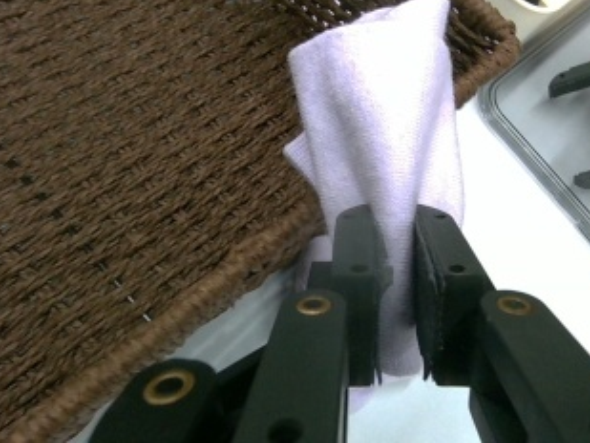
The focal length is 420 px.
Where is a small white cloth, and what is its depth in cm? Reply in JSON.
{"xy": [373, 151], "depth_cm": 10.4}
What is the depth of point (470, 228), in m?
0.281
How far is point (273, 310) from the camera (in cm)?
23.3
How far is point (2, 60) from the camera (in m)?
0.231
